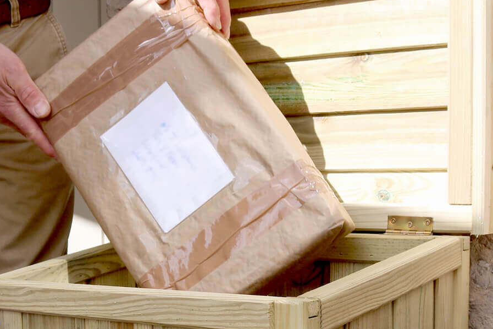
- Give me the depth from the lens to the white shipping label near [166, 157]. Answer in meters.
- 1.340 meters.
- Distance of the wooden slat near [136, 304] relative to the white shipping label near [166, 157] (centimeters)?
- 23.8 centimeters.
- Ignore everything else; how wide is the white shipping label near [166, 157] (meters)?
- 0.110 meters.
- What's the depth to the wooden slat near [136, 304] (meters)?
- 1.175 meters.
